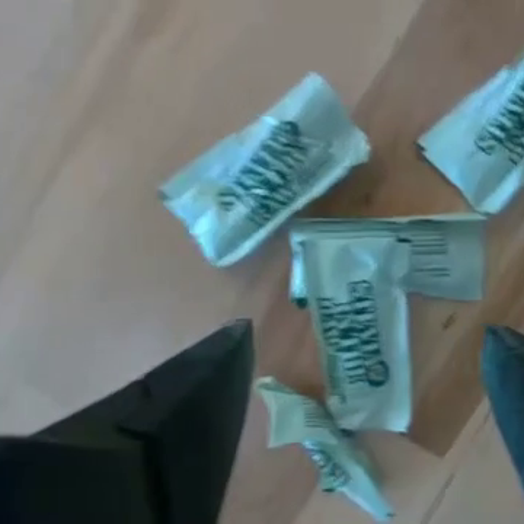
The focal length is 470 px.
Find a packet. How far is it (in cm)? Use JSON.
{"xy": [275, 165], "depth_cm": 14.0}
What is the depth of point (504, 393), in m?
0.10
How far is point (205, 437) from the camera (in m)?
0.08
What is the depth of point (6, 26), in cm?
13.8
